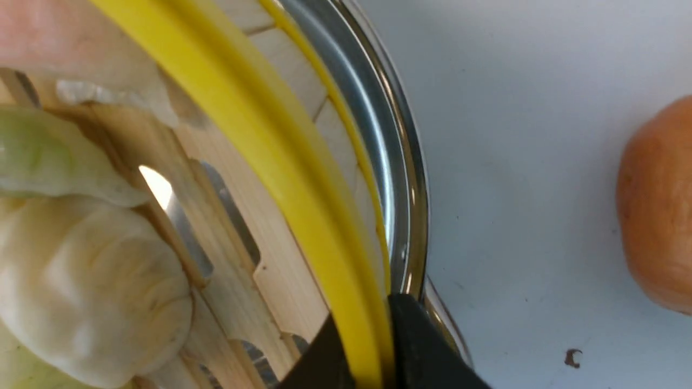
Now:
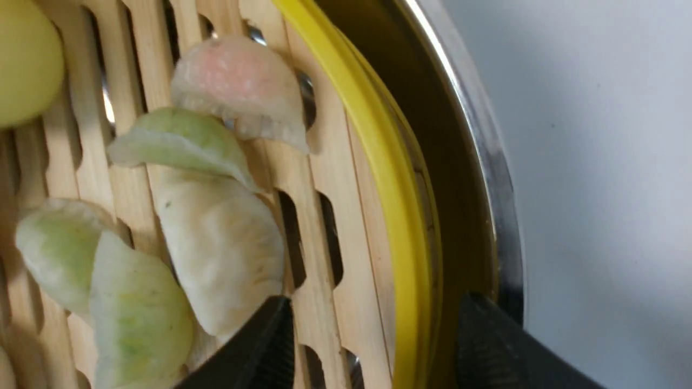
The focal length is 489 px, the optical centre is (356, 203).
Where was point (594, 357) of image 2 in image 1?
[520, 240]
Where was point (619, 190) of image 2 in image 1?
[517, 111]
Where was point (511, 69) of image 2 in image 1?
[423, 37]
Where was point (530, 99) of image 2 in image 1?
[440, 56]
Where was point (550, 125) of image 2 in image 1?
[458, 72]
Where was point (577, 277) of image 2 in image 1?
[497, 181]
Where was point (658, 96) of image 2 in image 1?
[533, 38]
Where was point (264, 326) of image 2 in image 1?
on the gripper
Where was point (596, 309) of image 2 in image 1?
[515, 203]
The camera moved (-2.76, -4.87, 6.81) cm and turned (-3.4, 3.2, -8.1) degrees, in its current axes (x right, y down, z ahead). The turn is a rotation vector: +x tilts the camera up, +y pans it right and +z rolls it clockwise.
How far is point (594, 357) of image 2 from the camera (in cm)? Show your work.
In image 1: (520, 240)
Lens distortion: small
Without the rotation = (520, 240) rotated by (3.4, -3.2, 8.1) degrees = (485, 231)
Parallax in y = 231 - 357 = -126 px
Pixels from centre = 231 - 203 = 28 px
Depth = (focal length * move down - pixels from centre * move ahead) / parallax = (489 * (-4.87) - 28 * 6.81) / (-126) = (-2381.43 - 190.68) / (-126) = -2572.11 / (-126) = 20.4 cm
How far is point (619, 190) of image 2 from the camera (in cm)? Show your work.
In image 1: (517, 111)
Lens distortion: small
Without the rotation = (517, 111) rotated by (3.4, -3.2, 8.1) degrees = (502, 104)
Parallax in x = 502 - 619 = -117 px
Pixels from centre = 502 - 356 = 146 px
Depth = (focal length * move right - pixels from centre * move ahead) / parallax = (489 * (-2.76) - 146 * 6.81) / (-117) = (-1349.64 - 994.26) / (-117) = -2343.9 / (-117) = 20.0 cm
